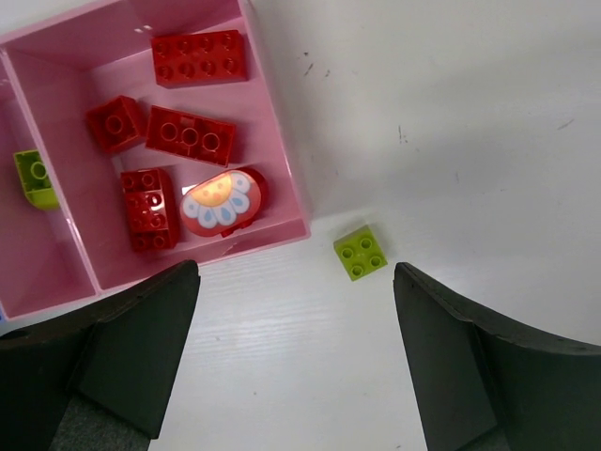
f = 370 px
Length of the red lego seen at 203,56 (longest side)?
(A) 0.066 metres
(B) 0.130 metres
(C) 0.257 metres
(D) 0.508 metres
(A)
Wider than 0.02 metres? I mean the red lego seen at 203,56.
(A) No
(B) Yes
(B)
Find the depth of the wider pink bin.
(A) 0.262 metres
(B) 0.369 metres
(A)
How far is the yellow-green brick seen at 360,253 from where the picture was taken?
(A) 0.066 metres
(B) 0.137 metres
(C) 0.032 metres
(D) 0.286 metres
(D)
